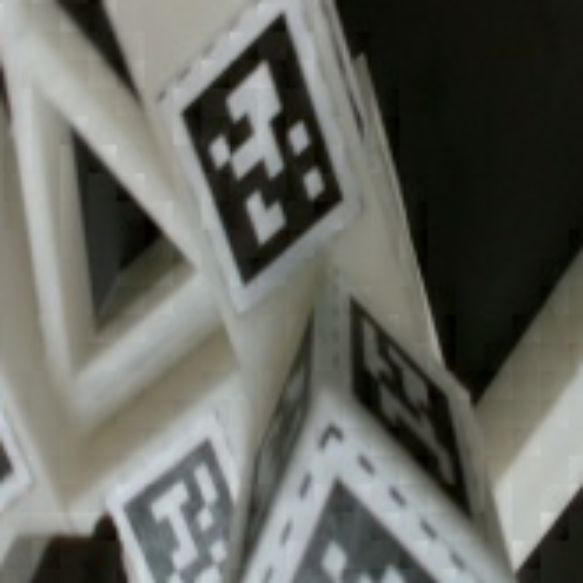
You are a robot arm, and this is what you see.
Which has the larger depth value, the spot at pixel (136, 404) or the spot at pixel (393, 164)?
A. the spot at pixel (393, 164)
B. the spot at pixel (136, 404)
A
Given the spot at pixel (538, 72) and the spot at pixel (305, 90), return the one farther from the camera.
A. the spot at pixel (538, 72)
B. the spot at pixel (305, 90)
A
Could you estimate how far the spot at pixel (284, 79) is from the camera?
A. 14.1 centimeters
B. 9.4 centimeters
B
Could you estimate how far the spot at pixel (291, 15) is from the camera?
A. 35.9 centimeters
B. 9.1 centimeters
C. 18.1 centimeters
B
How far is the spot at pixel (72, 305) from where the picture was taken?
A. 6.5 centimeters
B. 22.0 centimeters
C. 12.0 centimeters
C
distance the spot at pixel (136, 404) and the spot at pixel (72, 305)
[cm]
1.8 centimeters
What's the distance between the spot at pixel (305, 90) and the spot at pixel (393, 164)?
A. 16.1 centimeters
B. 10.8 centimeters
B
